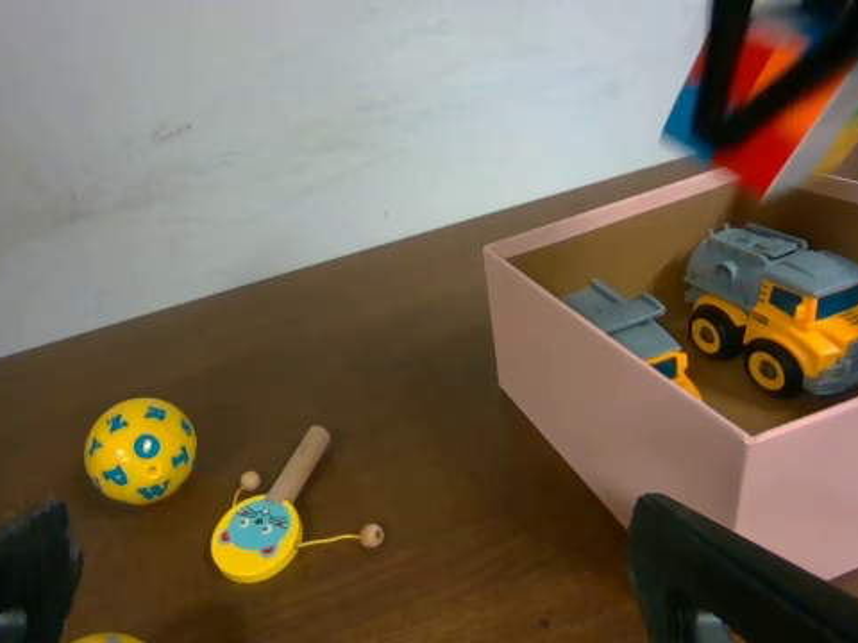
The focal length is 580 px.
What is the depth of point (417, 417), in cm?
38.0
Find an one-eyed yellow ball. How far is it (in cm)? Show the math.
Location: (143, 436)
Edge pixels: (104, 413), (177, 487)
Apparent span = √((177 - 104)² + (487 - 413)²) = 104 px
Real span ≈ 6.1 cm
Depth = focal length × real span / apparent span = 580 × 6.1 / 104 = 34.0 cm
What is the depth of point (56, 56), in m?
0.497
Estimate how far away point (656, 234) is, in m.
0.354
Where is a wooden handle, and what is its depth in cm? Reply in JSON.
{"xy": [302, 463], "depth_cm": 34.7}
